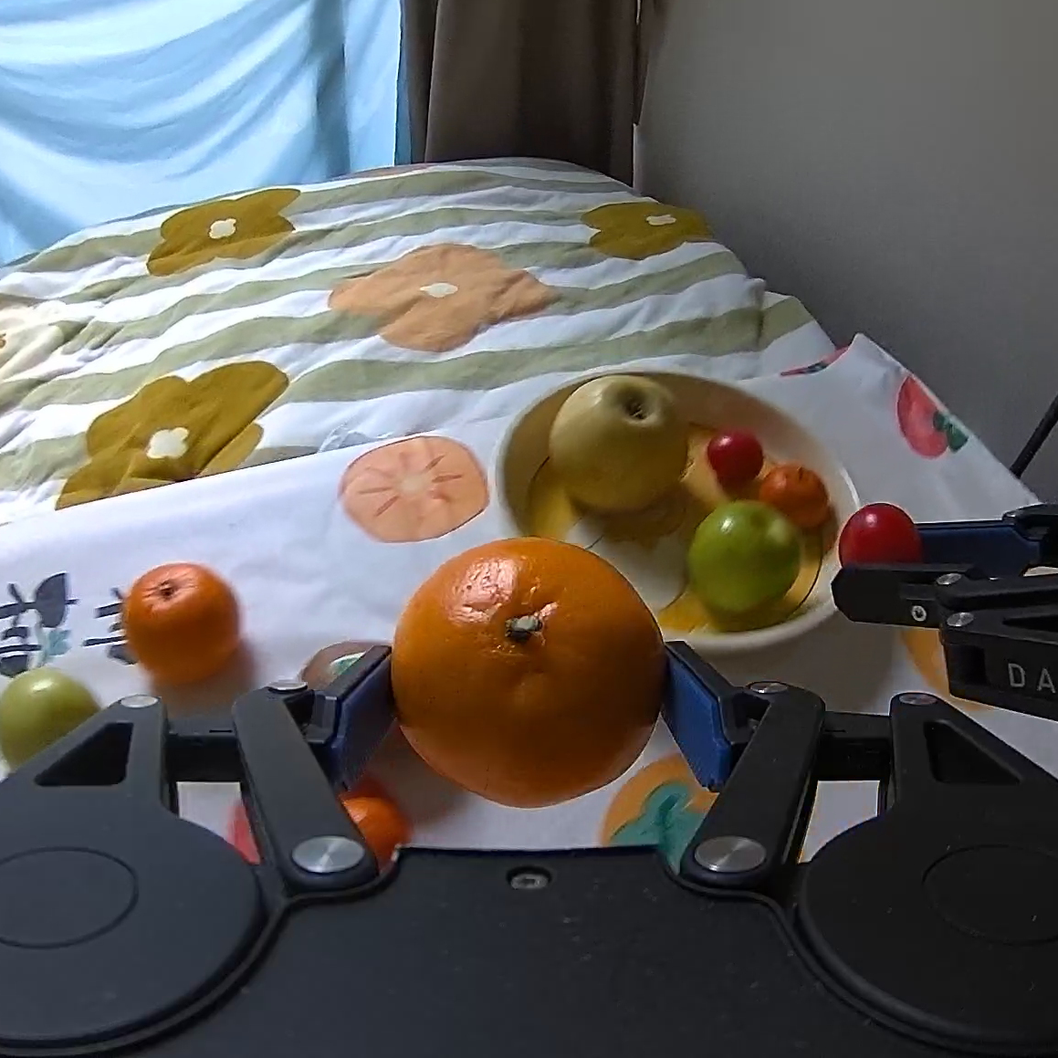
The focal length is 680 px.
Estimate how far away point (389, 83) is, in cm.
132.5
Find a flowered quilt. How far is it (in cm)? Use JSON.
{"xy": [219, 334], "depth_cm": 78.4}
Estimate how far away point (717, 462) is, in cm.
37.0
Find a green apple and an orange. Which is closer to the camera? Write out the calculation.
Green apple: at (747, 545), depth ≈ 28.8 cm
Orange: at (529, 655), depth ≈ 12.1 cm
Comparison: 12.1 < 28.8
Closer: orange
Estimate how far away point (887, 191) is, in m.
0.828
